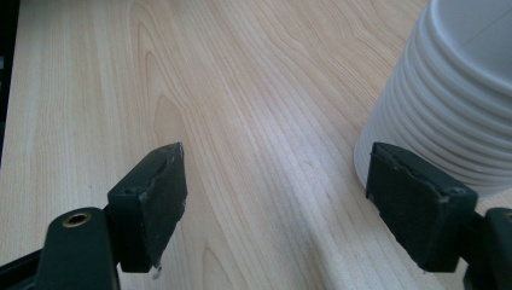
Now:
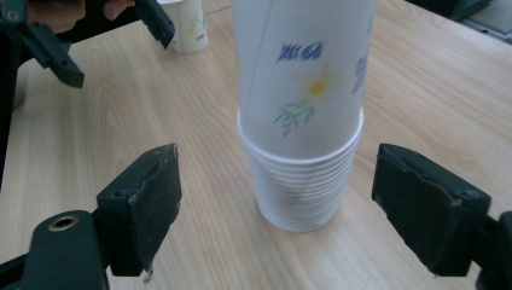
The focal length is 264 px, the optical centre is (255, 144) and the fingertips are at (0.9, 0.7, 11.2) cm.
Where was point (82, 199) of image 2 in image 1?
[112, 140]
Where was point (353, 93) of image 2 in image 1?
out of view
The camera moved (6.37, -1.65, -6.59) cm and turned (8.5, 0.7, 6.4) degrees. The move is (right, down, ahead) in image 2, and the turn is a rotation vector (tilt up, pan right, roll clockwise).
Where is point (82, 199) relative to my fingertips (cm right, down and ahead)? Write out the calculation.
Match in image 1: (112, 140)
Lens distortion: small
Corrected for the turn = (112, 140) rotated by (-8.5, -0.7, -6.4) degrees = (109, 196)
Parallax in x = 109 - 82 = 27 px
Pixels from centre = 109 - 255 = -146 px
Depth = (focal length * move right - pixels from centre * move ahead) / parallax = (264 * 6.37 - (-146) * (-6.59)) / 27 = (1681.68 - 962.14) / 27 = 719.54 / 27 = 26.6 cm
Right of the camera ~ -17.6 cm
Down from the camera ~ 5.6 cm
From the fingertips = (right, down, depth) - fingertips = (-17.6, 5.6, 26.6) - (0.9, 0.7, 11.2) = (-18.5, 4.9, 15.4) cm
Is that point where the fingertips would close? no
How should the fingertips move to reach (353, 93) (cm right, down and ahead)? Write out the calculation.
Match in image 1: out of view, so can't triangulate
Depth ~ 12.1 cm
Right of the camera = (x - centre x) * depth / focal length = (353 - 255) * 12.1 / 264 = 4.5 cm
Down from the camera = (y - centre y) * depth / focal length = (93 - 144) * 12.1 / 264 = -2.3 cm
From the fingertips = (right, down, depth) - fingertips = (4.5, -2.3, 12.1) - (0.9, 0.7, 11.2) = (3.6, -3.0, 0.9) cm
Is that point where the fingertips would close? no
